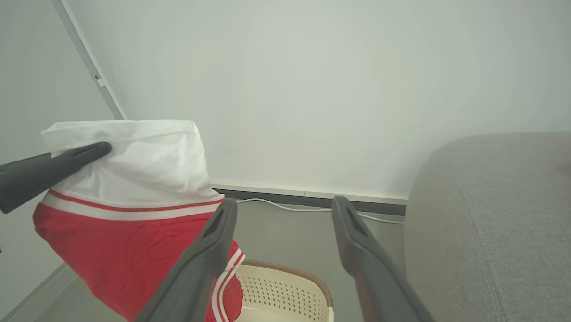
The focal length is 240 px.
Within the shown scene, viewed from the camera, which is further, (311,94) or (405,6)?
(311,94)

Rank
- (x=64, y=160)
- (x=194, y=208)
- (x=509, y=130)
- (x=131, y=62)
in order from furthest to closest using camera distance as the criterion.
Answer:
1. (x=131, y=62)
2. (x=509, y=130)
3. (x=194, y=208)
4. (x=64, y=160)

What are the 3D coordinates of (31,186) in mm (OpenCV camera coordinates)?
(-172, 17, 150)

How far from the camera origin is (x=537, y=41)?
1.451 ft

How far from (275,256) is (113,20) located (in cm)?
84.4

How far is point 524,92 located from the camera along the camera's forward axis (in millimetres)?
489

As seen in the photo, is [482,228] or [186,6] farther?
[186,6]

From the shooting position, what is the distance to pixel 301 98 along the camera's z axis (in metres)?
0.655

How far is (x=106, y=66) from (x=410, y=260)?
105.3 cm

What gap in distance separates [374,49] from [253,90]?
0.325 metres

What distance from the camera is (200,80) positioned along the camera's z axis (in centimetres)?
72.3

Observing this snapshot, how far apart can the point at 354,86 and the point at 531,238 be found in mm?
460

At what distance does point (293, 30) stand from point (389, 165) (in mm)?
434

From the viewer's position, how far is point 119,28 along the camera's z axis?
71.2 centimetres

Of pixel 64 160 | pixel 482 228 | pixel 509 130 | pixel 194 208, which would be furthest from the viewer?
pixel 509 130

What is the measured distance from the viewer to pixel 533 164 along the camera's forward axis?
1.011 feet

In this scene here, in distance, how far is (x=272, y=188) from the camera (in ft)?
2.839

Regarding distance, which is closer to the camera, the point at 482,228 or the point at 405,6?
the point at 482,228

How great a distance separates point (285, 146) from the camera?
757 mm

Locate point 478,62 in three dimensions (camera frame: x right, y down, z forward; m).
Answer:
(0.393, -0.199, 0.492)

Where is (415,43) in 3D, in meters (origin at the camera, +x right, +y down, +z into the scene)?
(0.270, -0.244, 0.512)

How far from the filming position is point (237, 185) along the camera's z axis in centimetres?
92.1

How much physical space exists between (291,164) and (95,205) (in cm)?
63.2
